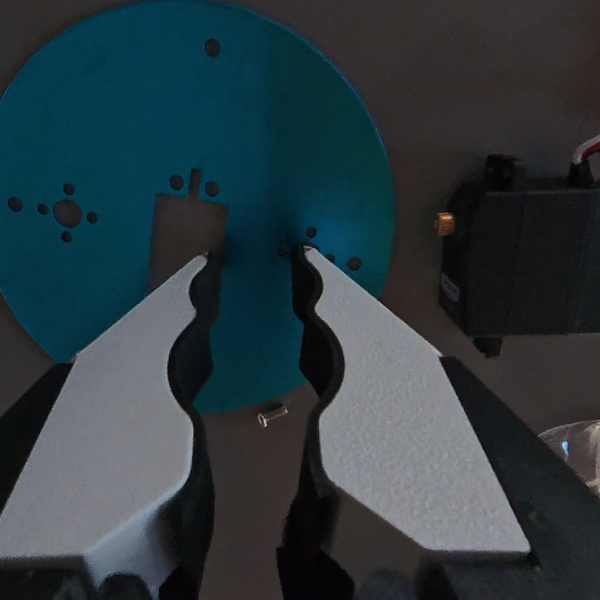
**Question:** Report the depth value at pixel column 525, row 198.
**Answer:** about 5.3 inches

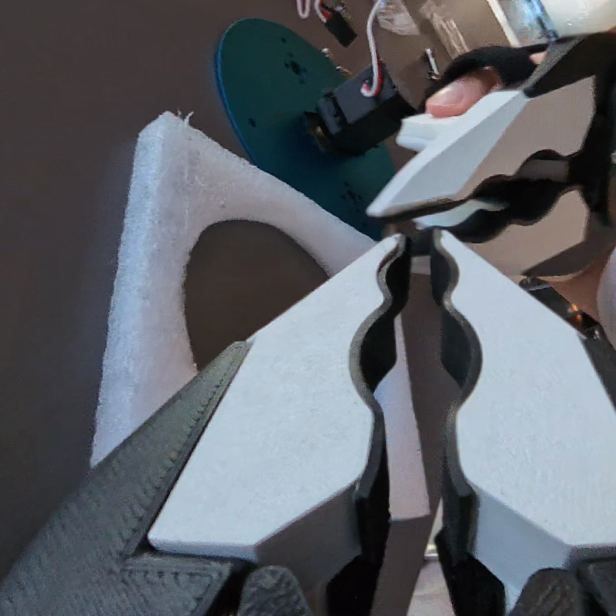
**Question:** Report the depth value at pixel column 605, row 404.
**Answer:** about 3.0 inches

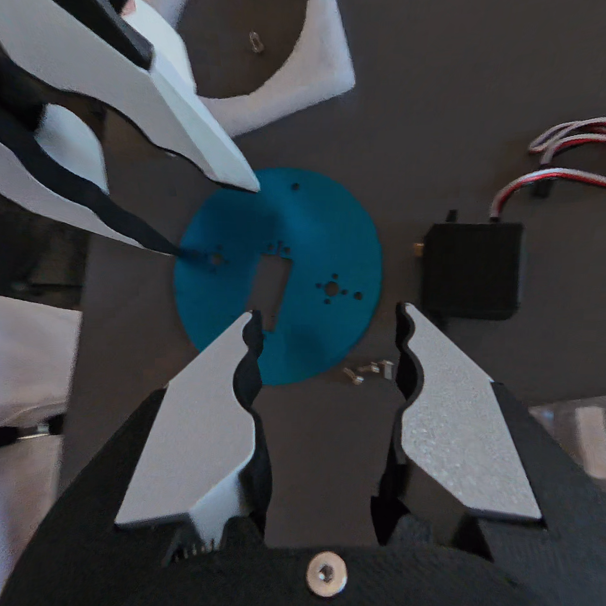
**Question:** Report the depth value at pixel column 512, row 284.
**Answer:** about 5.4 inches

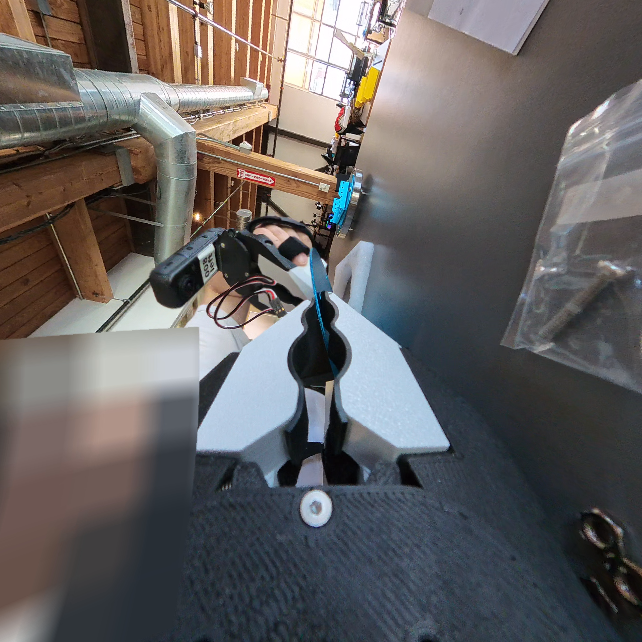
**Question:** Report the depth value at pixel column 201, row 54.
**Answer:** about 142.7 inches

